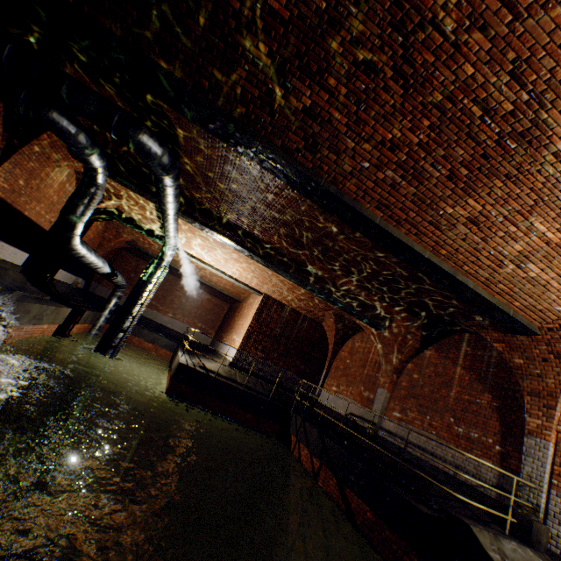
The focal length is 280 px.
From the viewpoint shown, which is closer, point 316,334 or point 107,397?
point 316,334

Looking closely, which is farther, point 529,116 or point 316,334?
point 316,334

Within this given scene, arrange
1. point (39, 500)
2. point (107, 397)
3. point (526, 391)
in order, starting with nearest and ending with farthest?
point (526, 391) < point (39, 500) < point (107, 397)

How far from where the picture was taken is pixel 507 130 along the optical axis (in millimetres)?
3301

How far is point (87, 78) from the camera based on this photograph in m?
5.59

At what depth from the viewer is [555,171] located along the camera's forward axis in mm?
3490

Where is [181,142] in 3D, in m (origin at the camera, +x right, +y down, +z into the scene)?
(-2.22, -3.07, 6.25)

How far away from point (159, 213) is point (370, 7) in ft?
33.5

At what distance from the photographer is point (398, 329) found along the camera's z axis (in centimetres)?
1030

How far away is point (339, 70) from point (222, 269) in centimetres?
1132

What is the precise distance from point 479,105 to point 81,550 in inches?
497

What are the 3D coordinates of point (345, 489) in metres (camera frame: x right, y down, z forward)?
(1.73, 5.53, 7.42)

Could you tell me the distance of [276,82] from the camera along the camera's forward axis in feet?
12.6

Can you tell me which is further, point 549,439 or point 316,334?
point 316,334

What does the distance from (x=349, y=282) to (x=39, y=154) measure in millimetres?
9872

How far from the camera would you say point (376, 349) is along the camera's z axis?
1255cm

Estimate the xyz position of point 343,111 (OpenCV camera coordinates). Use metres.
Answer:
(0.86, -2.32, 3.86)

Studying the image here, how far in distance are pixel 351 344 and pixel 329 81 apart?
12684 mm

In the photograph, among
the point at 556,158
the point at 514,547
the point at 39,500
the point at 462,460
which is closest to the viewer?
the point at 556,158

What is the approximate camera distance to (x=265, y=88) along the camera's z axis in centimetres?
395

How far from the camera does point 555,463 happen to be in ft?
19.1

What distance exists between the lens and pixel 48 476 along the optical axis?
9516 mm

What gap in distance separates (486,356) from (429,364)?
1871mm
